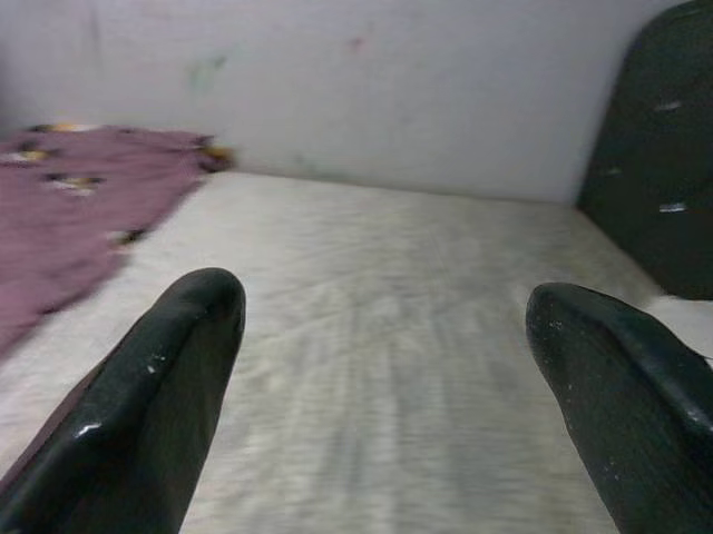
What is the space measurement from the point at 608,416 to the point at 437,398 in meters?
0.585

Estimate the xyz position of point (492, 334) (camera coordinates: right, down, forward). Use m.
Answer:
(0.226, 0.115, 0.781)

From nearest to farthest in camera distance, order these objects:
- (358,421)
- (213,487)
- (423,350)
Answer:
(213,487), (358,421), (423,350)

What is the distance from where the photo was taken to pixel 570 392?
8.6 centimetres

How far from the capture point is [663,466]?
62mm

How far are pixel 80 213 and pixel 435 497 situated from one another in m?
0.934

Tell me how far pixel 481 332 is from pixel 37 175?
113.5 cm

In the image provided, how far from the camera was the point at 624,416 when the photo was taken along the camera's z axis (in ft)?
0.229

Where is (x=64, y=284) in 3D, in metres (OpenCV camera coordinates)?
(-0.505, 0.028, 0.767)

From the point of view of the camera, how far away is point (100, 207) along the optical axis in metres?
1.028

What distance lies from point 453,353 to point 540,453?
0.198m

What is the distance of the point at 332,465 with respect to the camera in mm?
521

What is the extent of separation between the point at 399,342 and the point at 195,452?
26.34 inches

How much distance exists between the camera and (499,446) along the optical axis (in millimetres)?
572

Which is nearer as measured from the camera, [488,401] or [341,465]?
[341,465]

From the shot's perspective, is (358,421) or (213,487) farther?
(358,421)

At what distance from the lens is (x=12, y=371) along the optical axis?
23.96 inches

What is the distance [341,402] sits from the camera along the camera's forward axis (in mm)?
608

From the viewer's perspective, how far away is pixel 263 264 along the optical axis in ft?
2.985

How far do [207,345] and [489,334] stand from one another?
2.455 ft

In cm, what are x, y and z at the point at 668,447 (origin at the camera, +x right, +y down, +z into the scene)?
(4.1, 2.4, 6.1)

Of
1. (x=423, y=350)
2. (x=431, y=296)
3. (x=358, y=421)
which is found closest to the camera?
(x=358, y=421)

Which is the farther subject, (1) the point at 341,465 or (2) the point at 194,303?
(1) the point at 341,465
